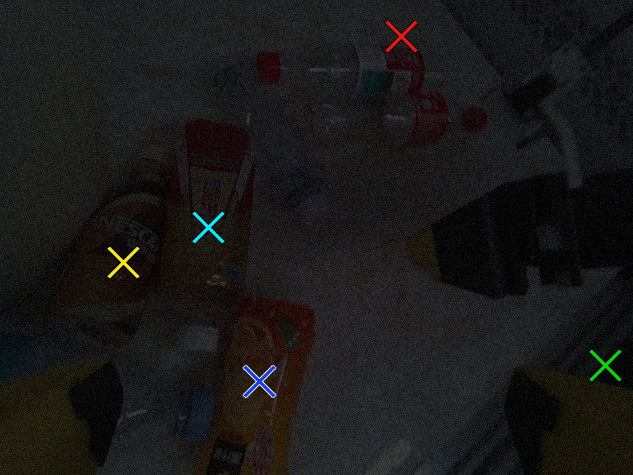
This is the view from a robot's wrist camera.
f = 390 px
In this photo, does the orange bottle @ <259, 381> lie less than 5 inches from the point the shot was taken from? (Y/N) N
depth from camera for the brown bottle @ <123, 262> 10.2 inches
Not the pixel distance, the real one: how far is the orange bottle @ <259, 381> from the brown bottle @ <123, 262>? 4.7 inches
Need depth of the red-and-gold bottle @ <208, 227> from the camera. 11.0 inches
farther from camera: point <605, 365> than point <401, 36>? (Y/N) N
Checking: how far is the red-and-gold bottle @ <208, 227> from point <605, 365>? 18.3 inches
